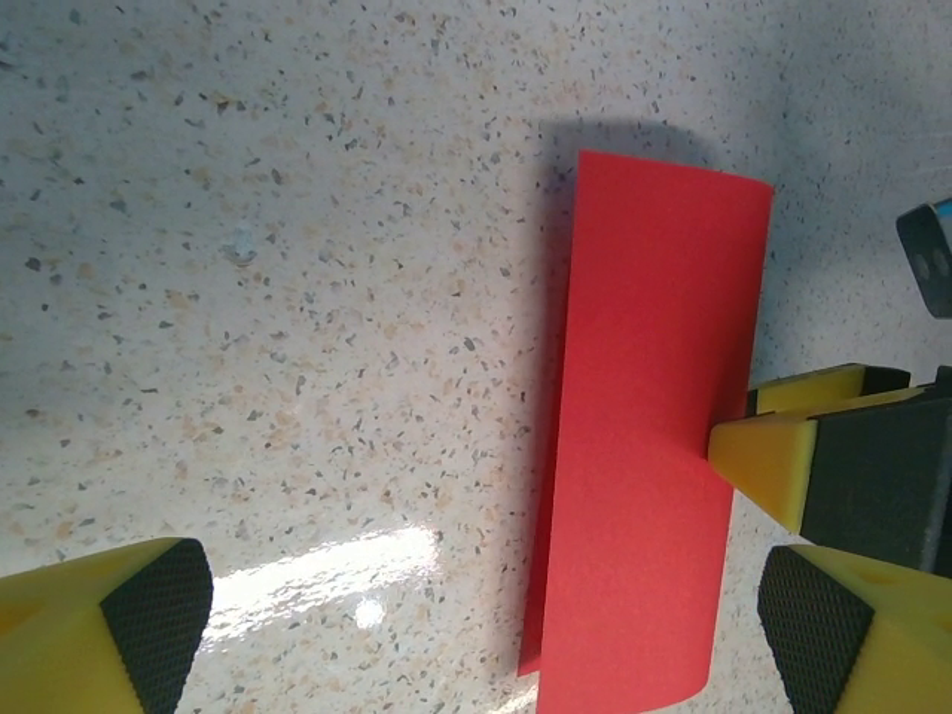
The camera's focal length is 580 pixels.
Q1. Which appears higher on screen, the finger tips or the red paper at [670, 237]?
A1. the red paper at [670, 237]

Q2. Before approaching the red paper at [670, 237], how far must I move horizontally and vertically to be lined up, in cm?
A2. right 6.2 centimeters, up 2.0 centimeters

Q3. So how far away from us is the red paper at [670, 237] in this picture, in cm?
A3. 19.6 centimeters

